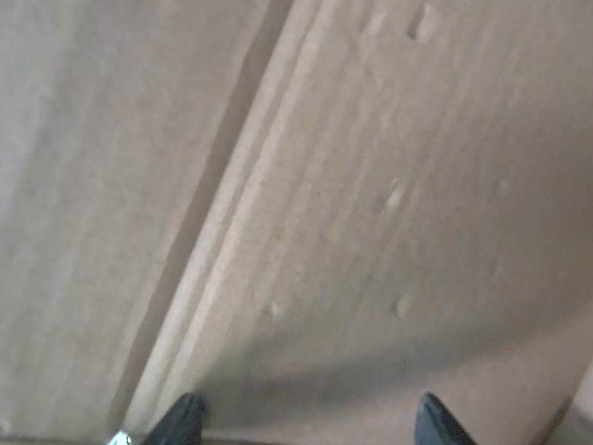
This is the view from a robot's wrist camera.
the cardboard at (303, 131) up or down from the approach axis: up
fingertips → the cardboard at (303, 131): 6.6 cm
